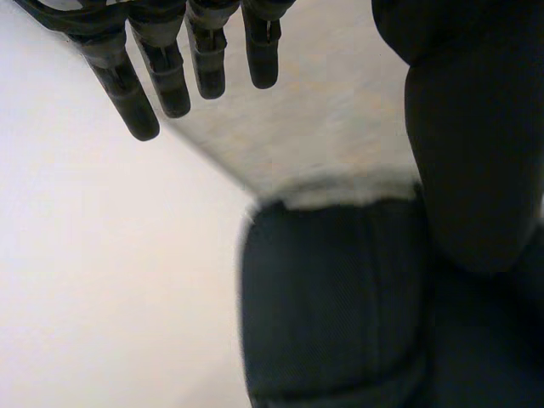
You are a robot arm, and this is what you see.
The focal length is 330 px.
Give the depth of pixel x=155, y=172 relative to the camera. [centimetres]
About 62.0 centimetres

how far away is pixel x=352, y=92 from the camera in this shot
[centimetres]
About 56.2 centimetres

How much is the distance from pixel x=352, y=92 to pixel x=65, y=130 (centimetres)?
About 52.3 centimetres

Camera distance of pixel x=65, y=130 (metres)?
About 0.613 metres

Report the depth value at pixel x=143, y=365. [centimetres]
About 48.4 centimetres

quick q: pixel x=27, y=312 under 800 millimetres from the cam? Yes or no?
Yes

